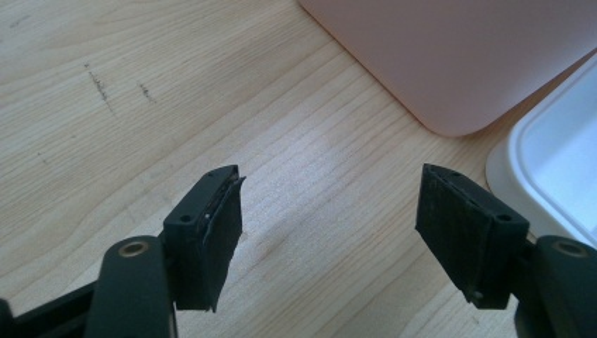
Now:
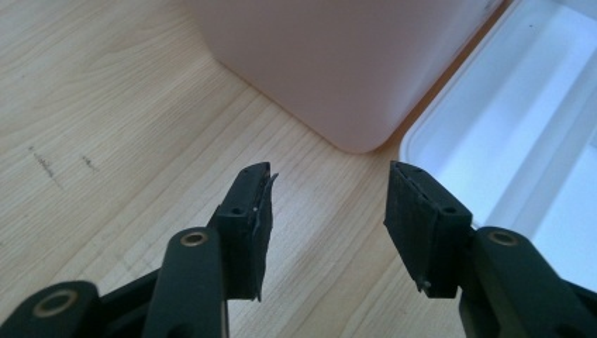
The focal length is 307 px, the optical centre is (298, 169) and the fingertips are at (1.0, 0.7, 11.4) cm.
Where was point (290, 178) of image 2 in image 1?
[366, 149]
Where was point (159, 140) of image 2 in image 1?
[225, 81]
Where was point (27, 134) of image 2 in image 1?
[84, 50]
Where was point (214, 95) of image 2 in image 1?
[292, 43]
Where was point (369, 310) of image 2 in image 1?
[437, 311]
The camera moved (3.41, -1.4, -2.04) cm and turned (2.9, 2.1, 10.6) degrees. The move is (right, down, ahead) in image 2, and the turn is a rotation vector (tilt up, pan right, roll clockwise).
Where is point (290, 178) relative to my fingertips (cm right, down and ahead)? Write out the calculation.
Same point in image 1: (366, 149)
Lens distortion: small
Without the rotation = (366, 149) rotated by (-2.9, -2.1, -10.6) degrees = (351, 154)
Shift in x = 351 - 290 = 61 px
Pixels from centre = 351 - 298 = 53 px
Depth = (focal length × move right - pixels from centre × move ahead) / shift = (307 × 3.41 - 53 × (-2.04)) / 61 = (1046.87 - (-108.12)) / 61 = 1154.99 / 61 = 18.9 cm
Right of the camera = (x - centre x) × depth / focal length = (290 - 298) × 18.9 / 307 = -0.5 cm
Down from the camera = (y - centre y) × depth / focal length = (178 - 169) × 18.9 / 307 = 0.6 cm
From the fingertips = (right, down, depth) - fingertips = (-0.5, 0.6, 18.9) - (1.0, 0.7, 11.4) = (-1.5, -0.1, 7.5) cm
Would closing now pinch that exact spot? no
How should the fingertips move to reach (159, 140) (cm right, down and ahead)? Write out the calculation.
Same point in image 1: (225, 81)
Lens distortion: small
Without the rotation = (225, 81) rotated by (-2.9, -2.1, -10.6) degrees = (200, 113)
Shift in x = 200 - 159 = 41 px
Pixels from centre = 200 - 298 = -98 px
Depth = (focal length × move right - pixels from centre × move ahead) / shift = (307 × 3.41 - (-98) × (-2.04)) / 41 = (1046.87 - 199.92) / 41 = 846.95 / 41 = 20.7 cm
Right of the camera = (x - centre x) × depth / focal length = (159 - 298) × 20.7 / 307 = -9.4 cm
Down from the camera = (y - centre y) × depth / focal length = (140 - 169) × 20.7 / 307 = -2.0 cm
From the fingertips = (right, down, depth) - fingertips = (-9.4, -2.0, 20.7) - (1.0, 0.7, 11.4) = (-10.4, -2.7, 9.3) cm
Would closing now pinch that exact spot? no
